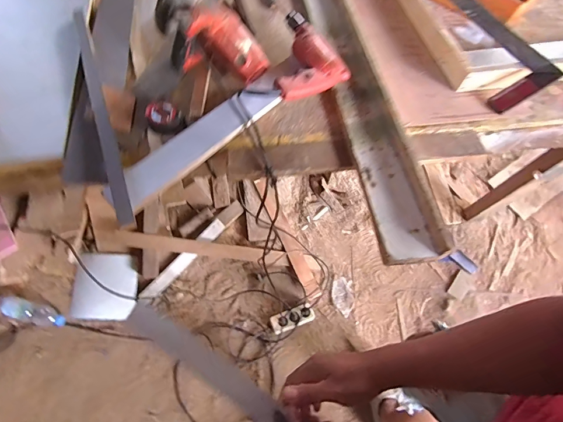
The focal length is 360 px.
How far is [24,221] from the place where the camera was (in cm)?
124.0

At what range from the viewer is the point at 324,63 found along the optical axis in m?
0.687

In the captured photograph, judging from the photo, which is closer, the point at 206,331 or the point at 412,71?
the point at 412,71

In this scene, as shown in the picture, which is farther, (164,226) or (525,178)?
(164,226)

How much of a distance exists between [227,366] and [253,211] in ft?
1.877

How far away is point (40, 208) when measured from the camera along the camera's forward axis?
1.250m

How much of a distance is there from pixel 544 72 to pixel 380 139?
36.3 cm

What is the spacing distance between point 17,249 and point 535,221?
2001 mm

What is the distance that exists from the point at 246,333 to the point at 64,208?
2.681ft

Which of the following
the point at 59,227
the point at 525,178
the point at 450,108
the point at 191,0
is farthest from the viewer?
the point at 59,227

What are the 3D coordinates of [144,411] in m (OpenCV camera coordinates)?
(-0.460, 0.658, 1.217)

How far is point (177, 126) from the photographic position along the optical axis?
0.670 metres

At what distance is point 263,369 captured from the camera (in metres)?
1.301

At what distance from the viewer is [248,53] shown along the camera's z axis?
2.167 ft

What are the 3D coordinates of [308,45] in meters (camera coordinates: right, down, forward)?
(0.054, -0.335, 0.695)

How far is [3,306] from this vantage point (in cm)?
119.3

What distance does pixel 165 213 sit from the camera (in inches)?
54.02

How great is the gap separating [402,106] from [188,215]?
95.2 centimetres

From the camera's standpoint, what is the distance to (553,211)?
61.41 inches

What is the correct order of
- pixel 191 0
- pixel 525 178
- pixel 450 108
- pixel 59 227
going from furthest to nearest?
pixel 59 227 > pixel 525 178 > pixel 450 108 > pixel 191 0

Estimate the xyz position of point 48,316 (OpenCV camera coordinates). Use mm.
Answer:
(-837, 376, 1241)

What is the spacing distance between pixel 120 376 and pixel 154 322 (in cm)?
20.4

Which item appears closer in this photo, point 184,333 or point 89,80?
point 89,80
